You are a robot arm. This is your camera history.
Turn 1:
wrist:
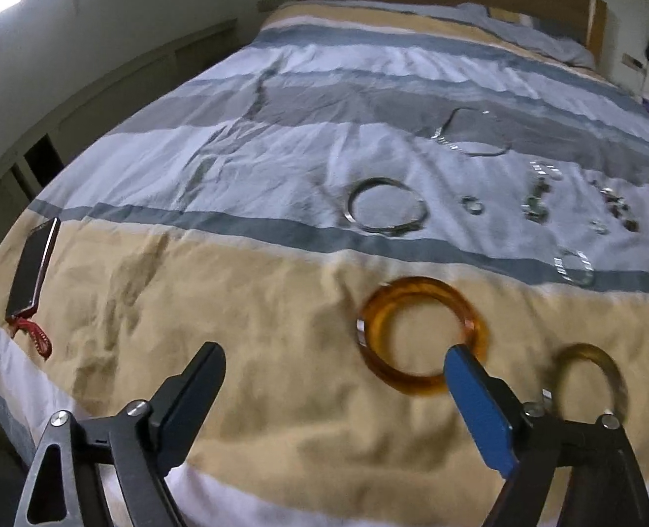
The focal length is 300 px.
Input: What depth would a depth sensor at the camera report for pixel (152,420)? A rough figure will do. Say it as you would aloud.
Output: sixty-four millimetres
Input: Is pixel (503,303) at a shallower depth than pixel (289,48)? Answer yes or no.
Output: yes
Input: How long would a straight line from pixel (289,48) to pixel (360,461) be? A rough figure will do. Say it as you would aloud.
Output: nine hundred fifty-six millimetres
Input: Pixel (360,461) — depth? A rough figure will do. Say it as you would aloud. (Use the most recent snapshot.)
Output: one hundred thirty-three millimetres
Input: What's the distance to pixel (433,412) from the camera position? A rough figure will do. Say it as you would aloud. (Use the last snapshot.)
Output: one hundred forty-five millimetres
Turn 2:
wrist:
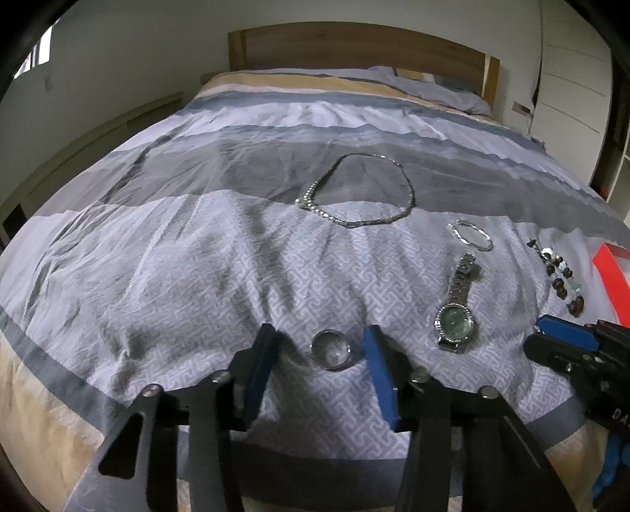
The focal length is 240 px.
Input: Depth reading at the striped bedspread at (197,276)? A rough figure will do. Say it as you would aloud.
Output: one hundred thirty-three millimetres
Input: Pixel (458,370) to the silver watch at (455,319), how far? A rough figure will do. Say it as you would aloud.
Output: twenty-nine millimetres
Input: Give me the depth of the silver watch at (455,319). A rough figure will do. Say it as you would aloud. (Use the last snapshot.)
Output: one hundred fifteen millimetres
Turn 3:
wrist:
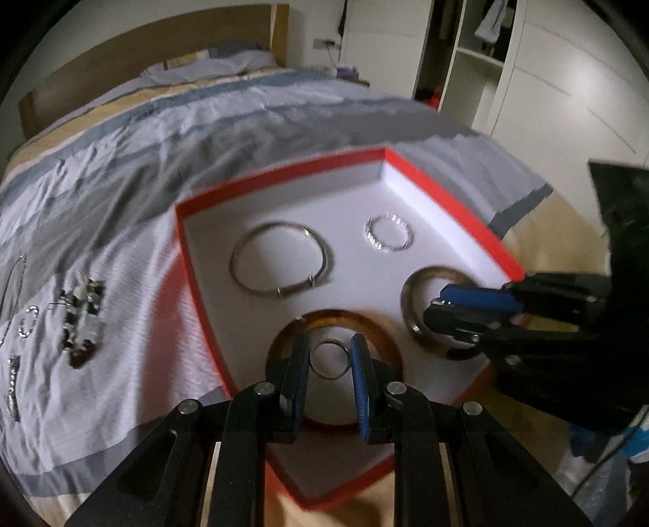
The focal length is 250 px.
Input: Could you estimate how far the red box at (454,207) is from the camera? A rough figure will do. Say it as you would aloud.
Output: one hundred eighty-seven millimetres
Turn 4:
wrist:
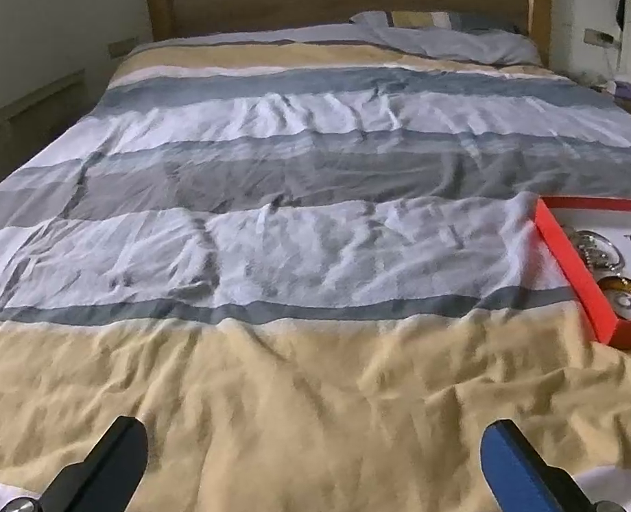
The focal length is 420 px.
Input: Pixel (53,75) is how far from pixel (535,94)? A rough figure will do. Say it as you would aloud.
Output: one thousand nine hundred twenty-eight millimetres
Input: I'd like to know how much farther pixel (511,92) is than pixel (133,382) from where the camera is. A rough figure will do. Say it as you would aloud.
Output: seven hundred twenty-one millimetres
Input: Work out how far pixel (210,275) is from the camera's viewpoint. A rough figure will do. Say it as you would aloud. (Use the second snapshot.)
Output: one hundred thirty-four millimetres
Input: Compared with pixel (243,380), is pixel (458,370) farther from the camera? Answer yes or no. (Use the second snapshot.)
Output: yes
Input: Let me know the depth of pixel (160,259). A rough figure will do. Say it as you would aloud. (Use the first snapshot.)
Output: two hundred thirty millimetres
